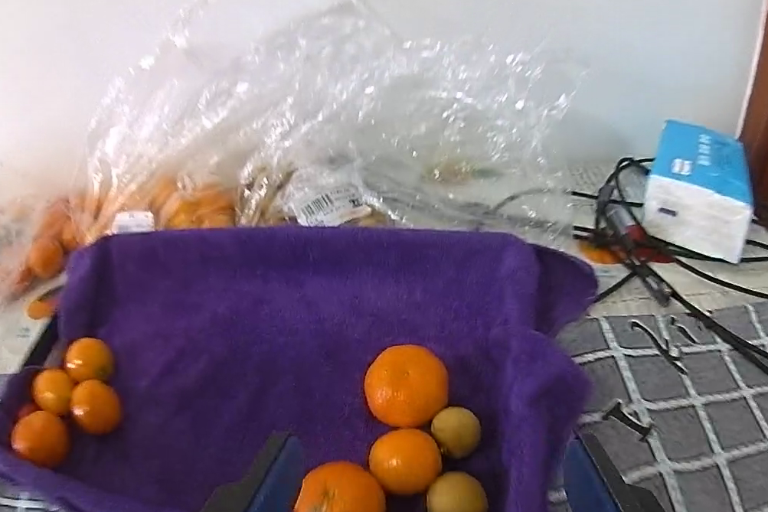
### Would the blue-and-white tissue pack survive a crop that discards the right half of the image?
no

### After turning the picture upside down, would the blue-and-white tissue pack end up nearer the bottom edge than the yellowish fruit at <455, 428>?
yes

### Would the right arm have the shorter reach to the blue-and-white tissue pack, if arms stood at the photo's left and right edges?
yes

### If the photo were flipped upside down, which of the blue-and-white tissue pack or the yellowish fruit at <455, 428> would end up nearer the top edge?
the yellowish fruit

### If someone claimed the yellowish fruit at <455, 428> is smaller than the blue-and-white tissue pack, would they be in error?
no

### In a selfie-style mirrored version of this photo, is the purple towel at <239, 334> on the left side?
no

